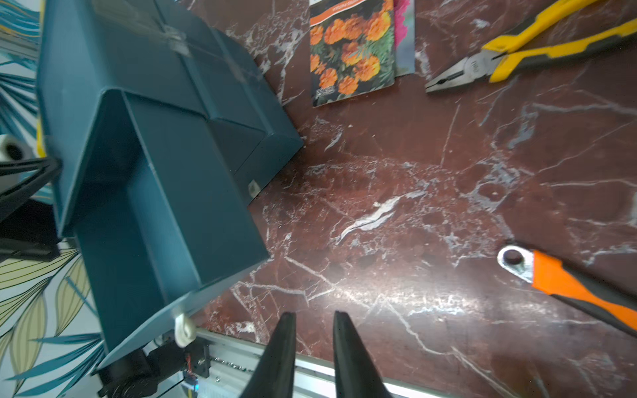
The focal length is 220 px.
In the comparison between the orange-handled wrench at 568,279 and the spot at pixel 354,369, the closer to the camera is the spot at pixel 354,369.
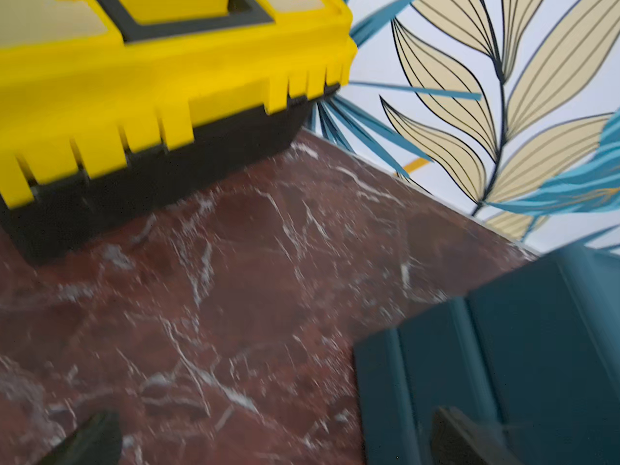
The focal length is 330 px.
In the comparison between the spot at pixel 123,189 and the spot at pixel 54,175, the closer to the camera is the spot at pixel 54,175.
